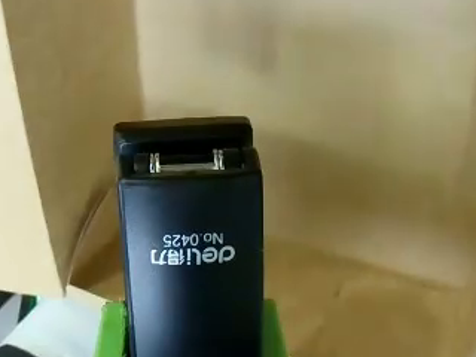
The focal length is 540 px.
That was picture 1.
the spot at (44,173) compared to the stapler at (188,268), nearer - The stapler at (188,268).
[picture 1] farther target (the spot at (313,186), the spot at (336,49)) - The spot at (313,186).
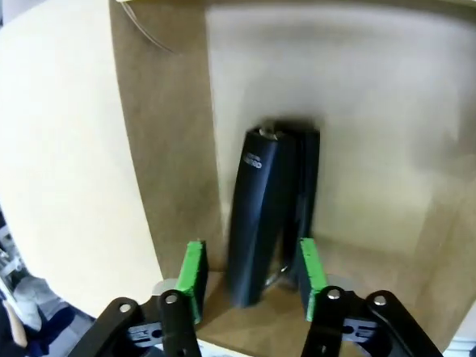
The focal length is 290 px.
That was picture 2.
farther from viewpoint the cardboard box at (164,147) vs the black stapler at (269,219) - The black stapler.
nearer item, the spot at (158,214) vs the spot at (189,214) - The spot at (158,214).
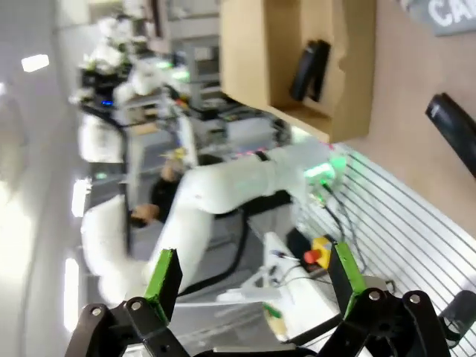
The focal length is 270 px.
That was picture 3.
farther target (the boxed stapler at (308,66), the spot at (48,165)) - The spot at (48,165).
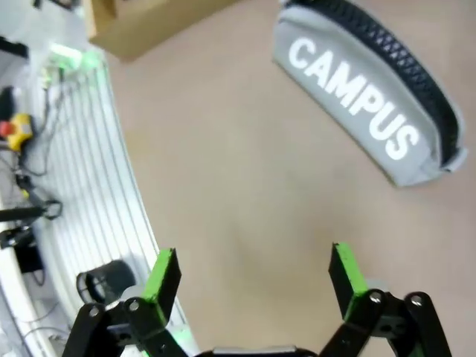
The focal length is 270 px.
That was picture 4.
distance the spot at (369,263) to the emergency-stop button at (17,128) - 0.82 m.
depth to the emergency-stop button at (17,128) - 0.54 m.
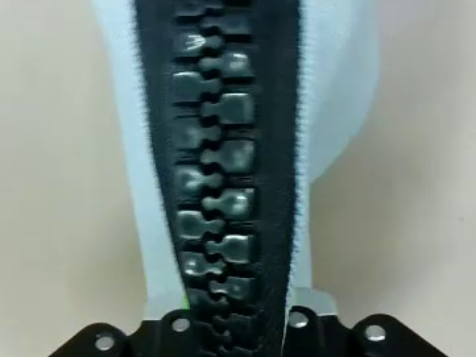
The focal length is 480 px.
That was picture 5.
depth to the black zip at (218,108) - 0.08 m.
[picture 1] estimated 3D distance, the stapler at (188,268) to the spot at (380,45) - 0.15 m.
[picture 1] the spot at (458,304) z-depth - 0.25 m.
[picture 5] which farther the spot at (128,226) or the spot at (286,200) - The spot at (128,226).
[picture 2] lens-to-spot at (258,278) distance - 0.20 m.
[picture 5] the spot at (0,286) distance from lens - 0.20 m.
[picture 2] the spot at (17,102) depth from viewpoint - 0.15 m.
